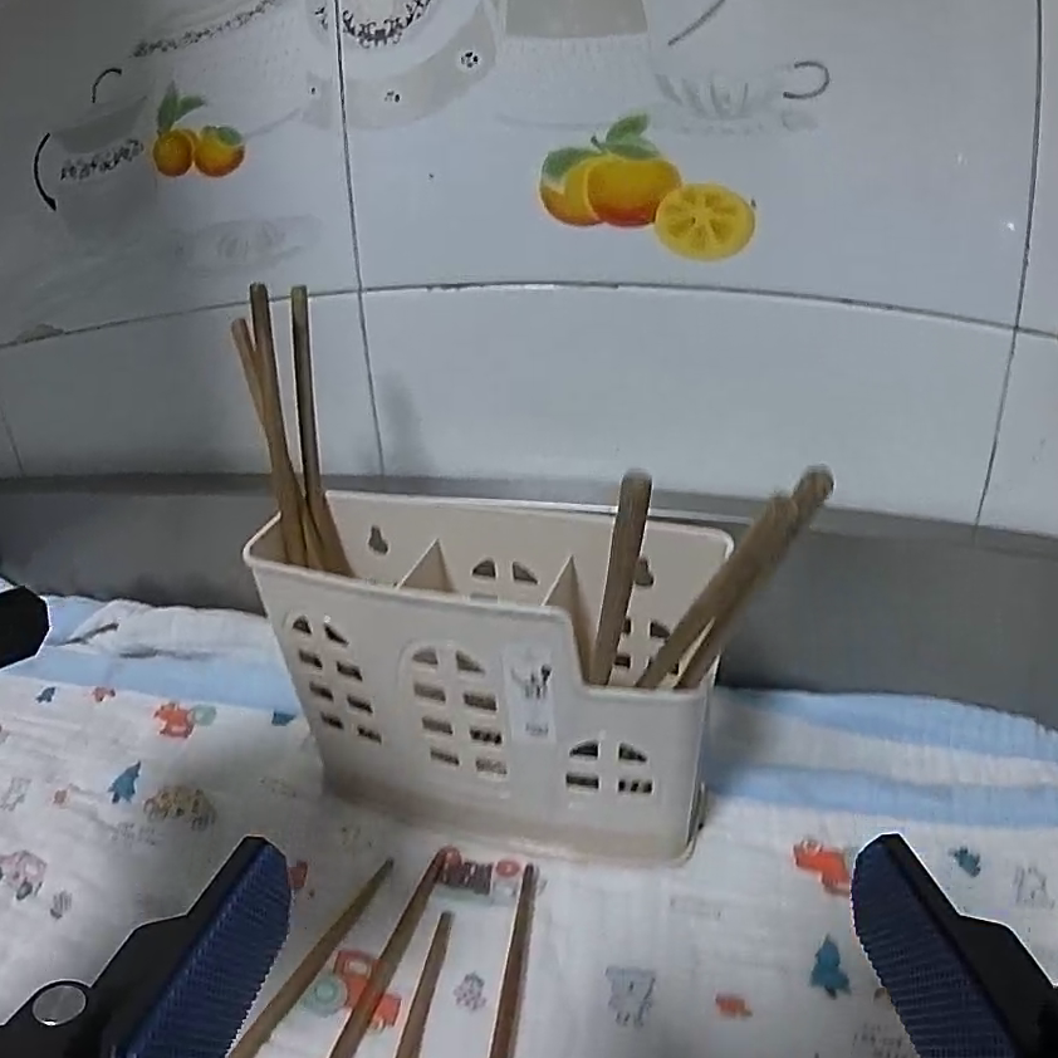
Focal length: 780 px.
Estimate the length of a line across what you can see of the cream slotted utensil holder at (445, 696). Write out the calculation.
True size ≈ 15.2 cm
Edges: (452, 827), (493, 502)
Apparent size = sqrt((493 - 452)^2 + (827 - 502)^2) = 328 px
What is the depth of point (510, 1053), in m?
0.270
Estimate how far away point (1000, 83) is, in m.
0.238
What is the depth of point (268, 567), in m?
0.298
